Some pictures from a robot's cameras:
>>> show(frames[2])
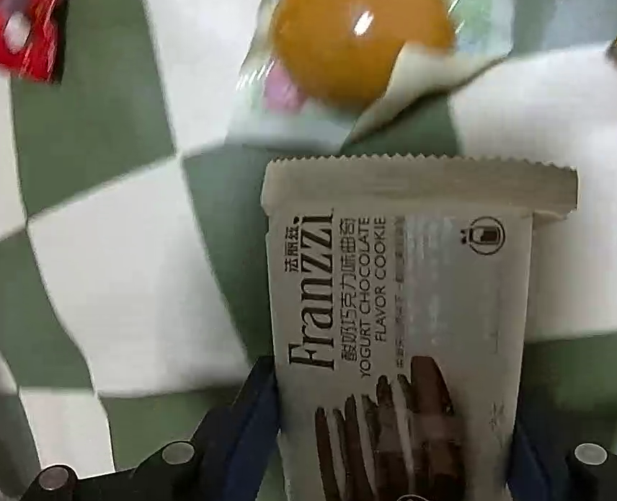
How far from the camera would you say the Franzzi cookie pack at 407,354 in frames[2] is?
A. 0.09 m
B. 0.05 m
A
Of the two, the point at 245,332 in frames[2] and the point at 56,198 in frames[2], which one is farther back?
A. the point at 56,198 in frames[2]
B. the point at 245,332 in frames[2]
A
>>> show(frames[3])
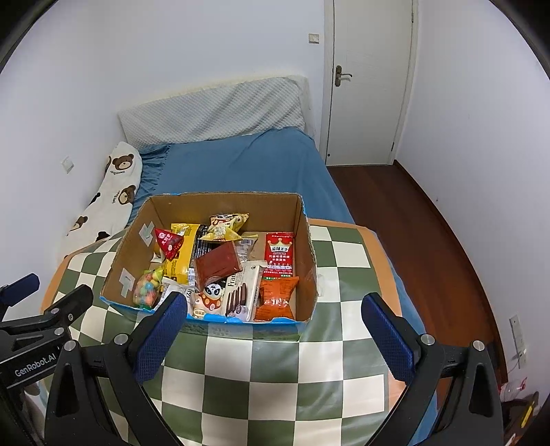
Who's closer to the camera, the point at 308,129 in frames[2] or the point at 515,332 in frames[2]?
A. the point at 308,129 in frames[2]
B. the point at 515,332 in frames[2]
B
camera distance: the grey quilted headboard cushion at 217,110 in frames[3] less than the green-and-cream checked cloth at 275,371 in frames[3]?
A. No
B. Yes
A
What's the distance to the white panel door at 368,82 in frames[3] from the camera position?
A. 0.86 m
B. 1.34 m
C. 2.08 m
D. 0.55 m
B
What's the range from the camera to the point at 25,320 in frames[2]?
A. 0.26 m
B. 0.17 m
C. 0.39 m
B
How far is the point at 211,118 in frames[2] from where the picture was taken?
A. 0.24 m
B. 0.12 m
B
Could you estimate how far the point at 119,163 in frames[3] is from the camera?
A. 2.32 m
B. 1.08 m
B
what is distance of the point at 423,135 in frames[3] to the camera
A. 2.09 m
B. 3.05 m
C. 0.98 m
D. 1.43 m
D
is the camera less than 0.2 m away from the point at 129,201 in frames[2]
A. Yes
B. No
A
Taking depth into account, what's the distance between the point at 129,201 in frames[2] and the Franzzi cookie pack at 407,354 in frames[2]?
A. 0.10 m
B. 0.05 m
A
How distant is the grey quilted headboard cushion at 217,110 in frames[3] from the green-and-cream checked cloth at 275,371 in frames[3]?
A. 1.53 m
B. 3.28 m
A
